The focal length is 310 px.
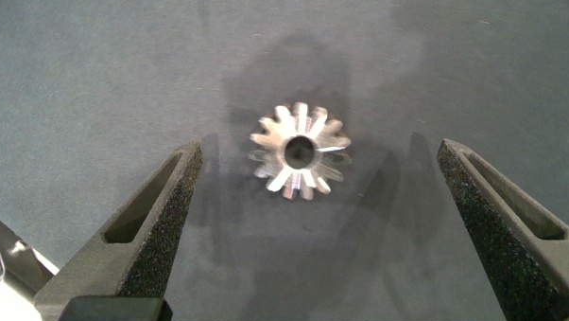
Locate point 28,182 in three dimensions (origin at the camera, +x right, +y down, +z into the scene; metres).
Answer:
(-0.137, 0.012, 0.167)

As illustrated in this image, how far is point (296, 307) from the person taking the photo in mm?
176

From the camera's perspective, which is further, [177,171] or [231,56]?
[231,56]

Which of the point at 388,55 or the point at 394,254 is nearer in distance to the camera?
the point at 388,55

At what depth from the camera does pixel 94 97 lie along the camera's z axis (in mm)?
154

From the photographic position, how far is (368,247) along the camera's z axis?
16.5 cm

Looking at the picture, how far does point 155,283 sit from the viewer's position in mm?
82

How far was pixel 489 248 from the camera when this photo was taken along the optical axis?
88 millimetres

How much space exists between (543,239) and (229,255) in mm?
138

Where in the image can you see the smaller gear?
(300, 151)

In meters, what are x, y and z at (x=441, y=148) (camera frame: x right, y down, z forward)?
(0.062, -0.005, 0.119)

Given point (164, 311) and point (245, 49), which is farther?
point (245, 49)

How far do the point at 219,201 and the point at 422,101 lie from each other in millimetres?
113

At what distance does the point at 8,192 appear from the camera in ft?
0.553

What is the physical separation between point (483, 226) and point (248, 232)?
4.39 inches

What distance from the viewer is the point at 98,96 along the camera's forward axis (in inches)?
6.06

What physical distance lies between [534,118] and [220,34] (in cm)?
15.4

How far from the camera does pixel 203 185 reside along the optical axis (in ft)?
0.529
